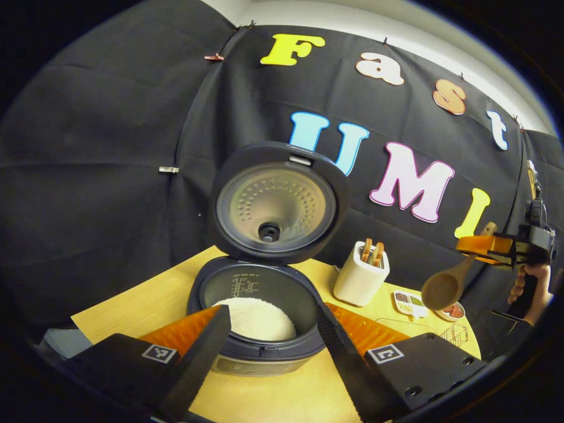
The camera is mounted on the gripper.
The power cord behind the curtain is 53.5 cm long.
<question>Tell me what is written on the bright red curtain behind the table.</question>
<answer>The curtain is black rather than red, and the letters on it spell "Fast UMI".</answer>
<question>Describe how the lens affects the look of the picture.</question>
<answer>The picture has strong fisheye distortion, with curved lines and dark corners.</answer>
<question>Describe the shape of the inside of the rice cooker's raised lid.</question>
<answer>The inside of the raised lid is round, with a small dark fitting on it.</answer>
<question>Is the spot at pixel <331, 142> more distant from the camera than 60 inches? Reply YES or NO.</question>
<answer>NO</answer>
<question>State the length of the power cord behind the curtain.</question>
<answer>The power cord behind the curtain is 53.5 cm long.</answer>
